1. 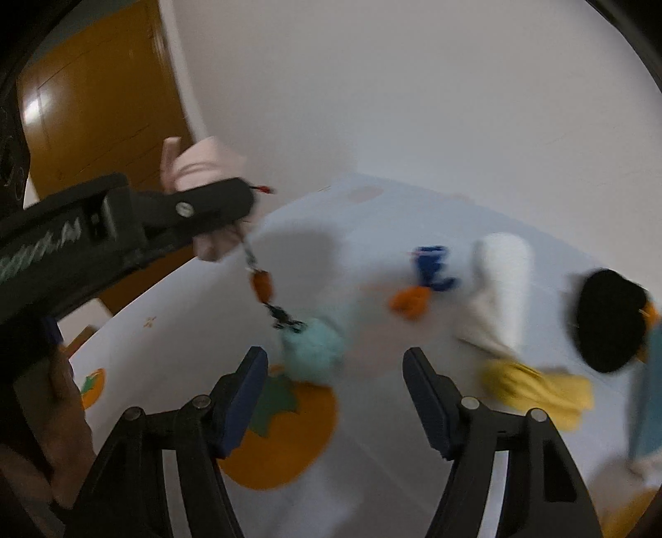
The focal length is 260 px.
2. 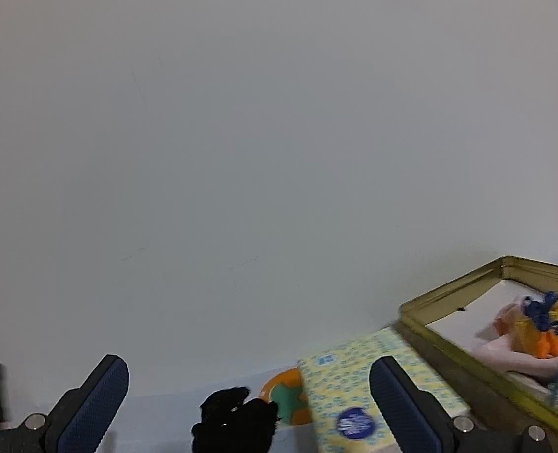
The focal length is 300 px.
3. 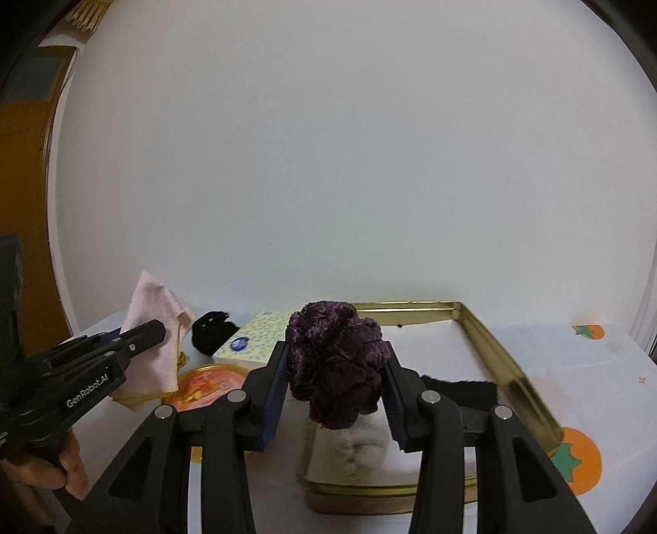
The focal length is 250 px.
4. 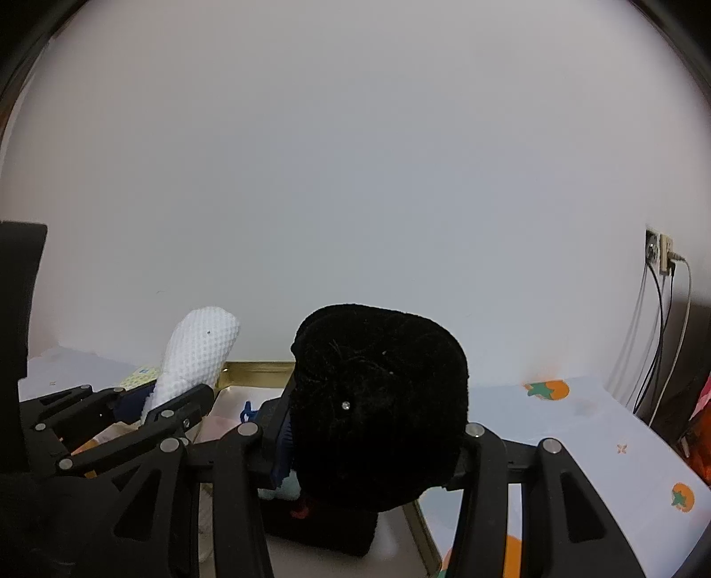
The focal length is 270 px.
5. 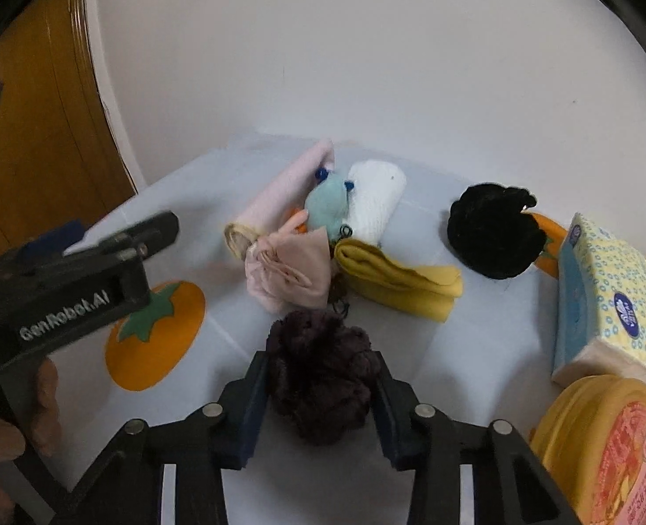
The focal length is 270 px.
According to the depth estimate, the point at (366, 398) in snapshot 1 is 5.7 in from the camera.
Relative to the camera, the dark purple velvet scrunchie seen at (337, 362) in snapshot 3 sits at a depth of 3.8 in.
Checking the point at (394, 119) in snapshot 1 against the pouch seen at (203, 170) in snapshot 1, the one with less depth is the pouch seen at (203, 170) in snapshot 1.
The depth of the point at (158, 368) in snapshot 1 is 7.9 in.
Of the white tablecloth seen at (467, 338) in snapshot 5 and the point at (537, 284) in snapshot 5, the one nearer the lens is the white tablecloth seen at (467, 338) in snapshot 5.
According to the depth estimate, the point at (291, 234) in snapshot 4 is 10.8 in from the camera.
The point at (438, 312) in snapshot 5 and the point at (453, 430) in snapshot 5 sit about 3.1 in from each other.
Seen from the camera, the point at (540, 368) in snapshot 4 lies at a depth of 12.6 in.
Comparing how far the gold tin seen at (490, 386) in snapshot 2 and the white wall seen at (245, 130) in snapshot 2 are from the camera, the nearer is the gold tin.
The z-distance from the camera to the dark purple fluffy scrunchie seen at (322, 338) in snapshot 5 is 4.1 in.
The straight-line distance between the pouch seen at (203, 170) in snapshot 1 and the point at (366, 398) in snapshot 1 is 6.1 in.
